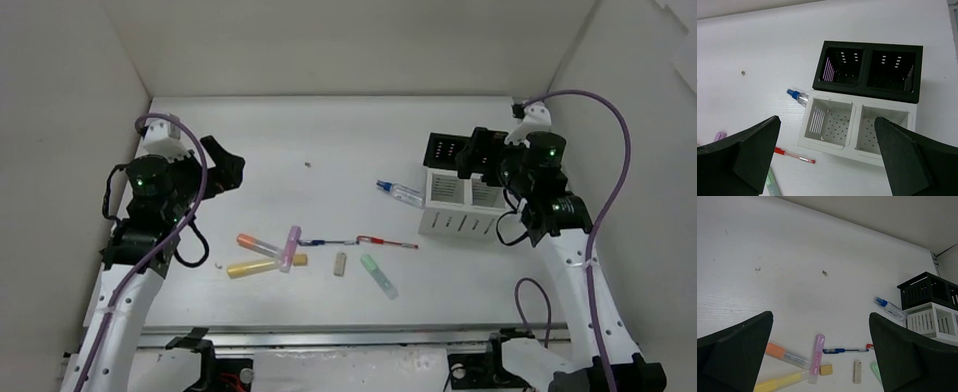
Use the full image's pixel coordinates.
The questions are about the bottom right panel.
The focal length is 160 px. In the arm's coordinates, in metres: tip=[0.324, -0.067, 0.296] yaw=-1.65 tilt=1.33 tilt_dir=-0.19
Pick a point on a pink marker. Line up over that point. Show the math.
Pink marker: at (816, 358)
Where the gripper would land: (776, 346)
Error right in the image: about 0.104 m
Error up in the image: about -0.022 m
Image right, in the arm's axes = (cos(yaw), sin(yaw)) = (cos(-1.65), sin(-1.65)) = (-0.079, -0.997)
Image up, in the arm's axes = (-sin(yaw), cos(yaw)) = (0.997, -0.079)
Move = error right * image right + error up * image up = 0.104 * (-0.079, -0.997) + (-0.022) * (0.997, -0.079) = (-0.030, -0.102) m
New position = tip + move = (0.324, -0.067) + (-0.030, -0.102) = (0.294, -0.169) m
Length of the move = sqrt((-0.030)^2 + (-0.102)^2) = 0.106 m
Lined up before moving (within 0.02 m)? 0.106 >= 0.02, so no
